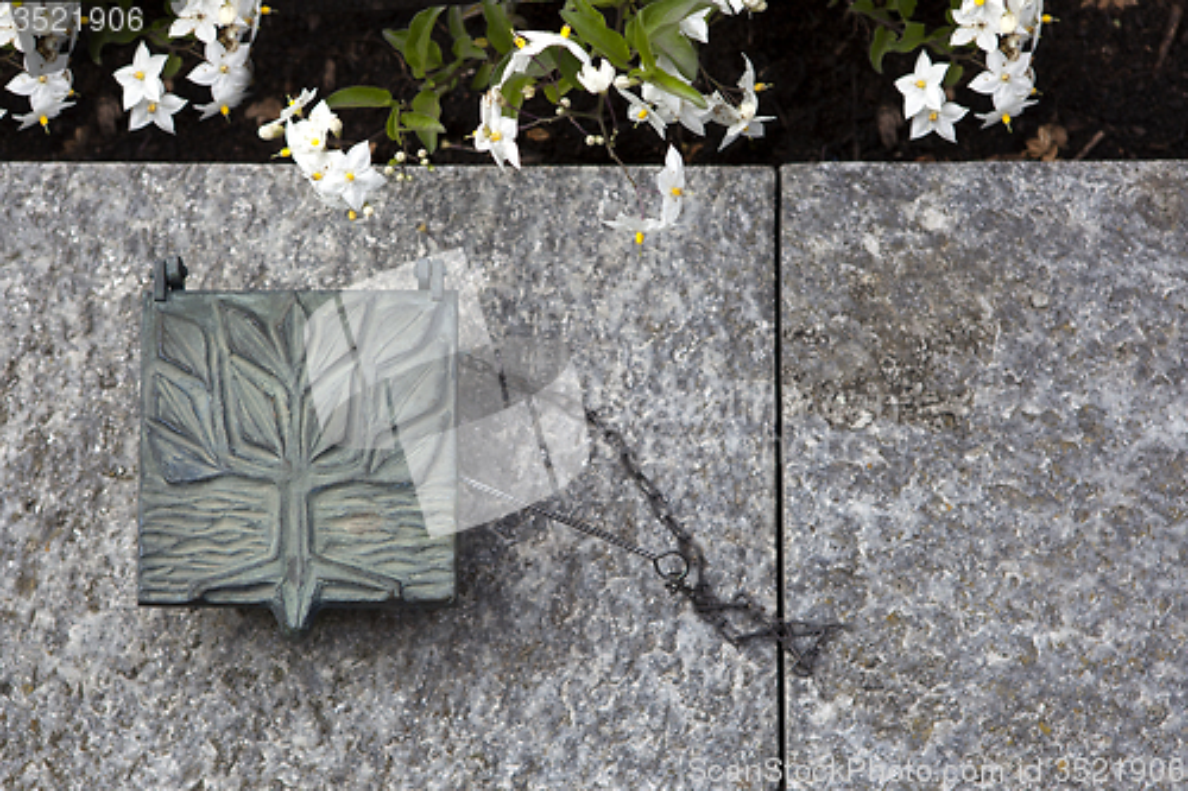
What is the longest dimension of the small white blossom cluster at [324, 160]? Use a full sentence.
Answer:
Based on the photo, the length of the small white blossom cluster at [324, 160] is estimated at 48 mm.
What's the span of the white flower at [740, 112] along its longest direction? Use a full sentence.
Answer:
Tip to tip, the white flower at [740, 112] measures about 35 mm.
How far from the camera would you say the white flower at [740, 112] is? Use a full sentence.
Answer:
From the viewpoint of this photo, the white flower at [740, 112] is 508 mm away.
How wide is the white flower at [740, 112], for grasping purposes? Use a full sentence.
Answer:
To grasp the white flower at [740, 112], the gripper must open about 24 mm.
